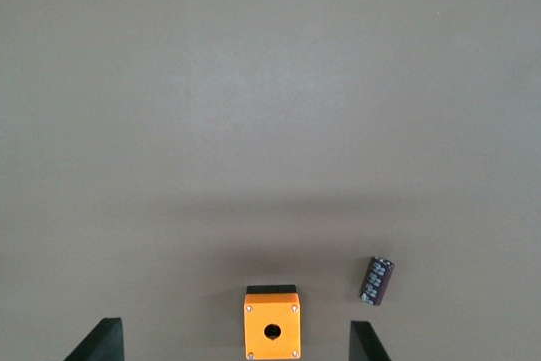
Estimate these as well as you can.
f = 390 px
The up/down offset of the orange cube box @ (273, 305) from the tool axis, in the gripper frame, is 5.0in down.
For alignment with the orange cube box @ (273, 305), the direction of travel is right.
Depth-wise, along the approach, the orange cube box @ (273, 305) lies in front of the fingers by 12.5in.
